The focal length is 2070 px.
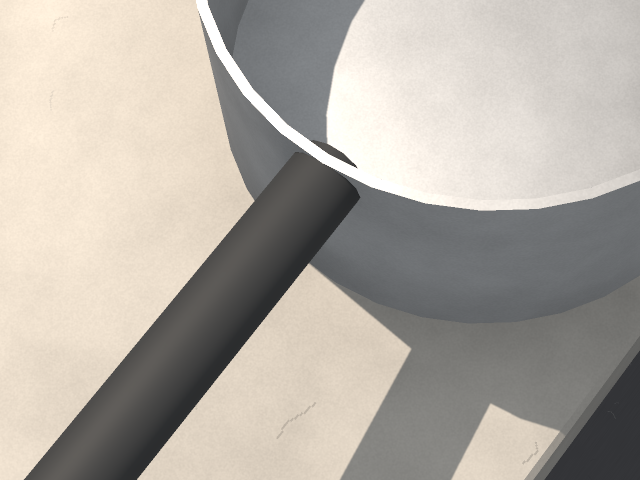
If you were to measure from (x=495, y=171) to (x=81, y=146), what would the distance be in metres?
0.132

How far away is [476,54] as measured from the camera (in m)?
0.662

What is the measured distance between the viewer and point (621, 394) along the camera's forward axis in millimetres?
1324

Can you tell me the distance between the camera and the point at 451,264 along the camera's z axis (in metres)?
0.585

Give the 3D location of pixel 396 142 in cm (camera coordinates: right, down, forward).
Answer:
(2.4, -3.1, 65.1)

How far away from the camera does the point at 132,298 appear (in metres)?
0.638

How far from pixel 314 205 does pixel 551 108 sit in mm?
136

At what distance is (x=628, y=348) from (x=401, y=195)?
4.70 inches

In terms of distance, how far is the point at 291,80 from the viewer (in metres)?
0.660

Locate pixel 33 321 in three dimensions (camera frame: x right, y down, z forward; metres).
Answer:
(-0.088, 0.025, 0.637)

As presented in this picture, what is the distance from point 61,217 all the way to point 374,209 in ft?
0.428

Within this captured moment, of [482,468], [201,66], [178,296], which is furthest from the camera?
[201,66]

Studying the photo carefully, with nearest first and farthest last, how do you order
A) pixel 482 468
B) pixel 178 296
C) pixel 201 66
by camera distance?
pixel 178 296
pixel 482 468
pixel 201 66

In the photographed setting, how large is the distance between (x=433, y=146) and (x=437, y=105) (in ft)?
0.047

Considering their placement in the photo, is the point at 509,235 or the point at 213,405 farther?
the point at 213,405

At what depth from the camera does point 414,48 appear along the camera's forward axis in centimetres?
66.3

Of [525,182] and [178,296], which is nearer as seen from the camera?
[178,296]

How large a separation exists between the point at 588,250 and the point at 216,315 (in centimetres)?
11.9

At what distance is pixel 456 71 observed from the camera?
2.165ft

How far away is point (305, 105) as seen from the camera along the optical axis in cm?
65.7

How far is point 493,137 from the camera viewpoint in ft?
2.135

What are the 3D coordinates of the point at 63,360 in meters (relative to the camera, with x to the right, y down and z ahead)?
(-0.078, 0.037, 0.632)
